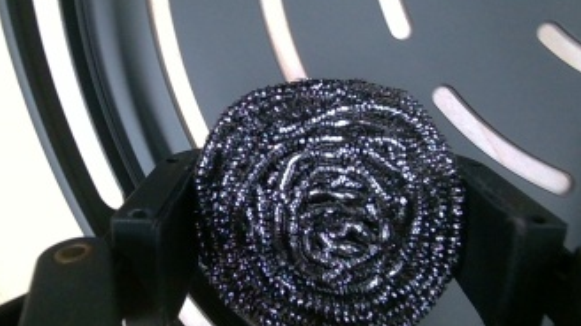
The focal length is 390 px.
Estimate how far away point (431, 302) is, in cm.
7.0
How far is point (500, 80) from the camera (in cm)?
13.4
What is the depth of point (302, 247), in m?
0.066
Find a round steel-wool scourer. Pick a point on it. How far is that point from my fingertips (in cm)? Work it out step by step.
Where the fingertips would meet: pixel (309, 169), depth ≈ 11.2 cm
Round steel-wool scourer: pixel (330, 192), depth ≈ 6.5 cm
Ahead = object depth − fingertip depth = 6.5 − 11.2 = -4.7 cm
Right of the fingertips ≈ 0.0 cm
Down from the fingertips ≈ 0.1 cm
Straight-line distance = √(ahead² + right² + down²) = √((-4.7)² + 0.0² + 0.1²) = 4.7 cm
